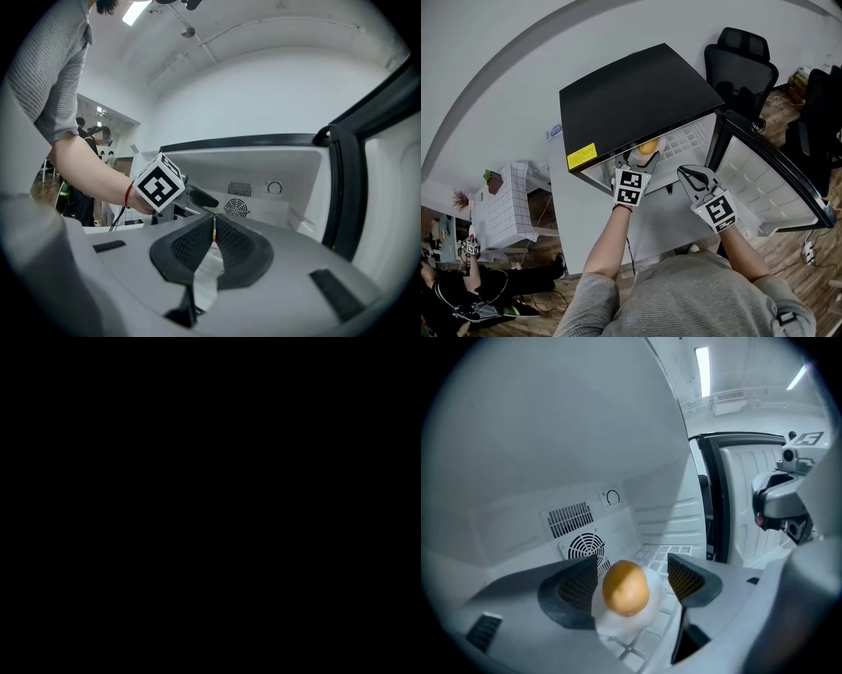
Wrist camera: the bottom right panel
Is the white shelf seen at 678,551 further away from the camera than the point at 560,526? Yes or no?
Yes.
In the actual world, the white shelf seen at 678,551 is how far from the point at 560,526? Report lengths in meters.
Roughly 0.278 meters.
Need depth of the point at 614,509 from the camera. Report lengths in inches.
Roughly 10.6 inches.
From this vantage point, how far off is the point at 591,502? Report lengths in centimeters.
Roughly 21.6 centimeters.
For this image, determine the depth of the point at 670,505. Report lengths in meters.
Roughly 0.242 meters.
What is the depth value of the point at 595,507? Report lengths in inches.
Roughly 8.7 inches.
